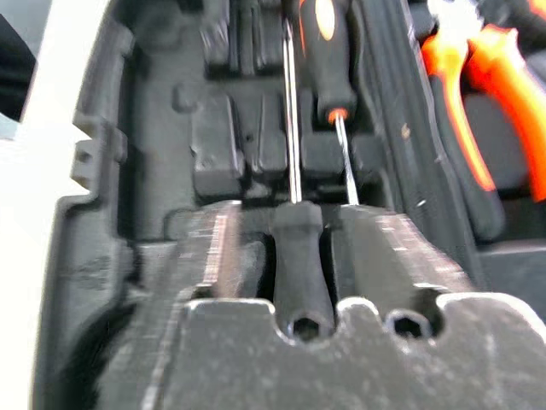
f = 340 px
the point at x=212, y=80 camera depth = 17cm
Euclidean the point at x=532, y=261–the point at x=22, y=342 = 21cm
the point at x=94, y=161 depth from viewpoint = 14cm
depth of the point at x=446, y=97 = 15cm
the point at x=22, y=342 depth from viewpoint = 15cm
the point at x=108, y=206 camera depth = 13cm
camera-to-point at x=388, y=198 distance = 14cm
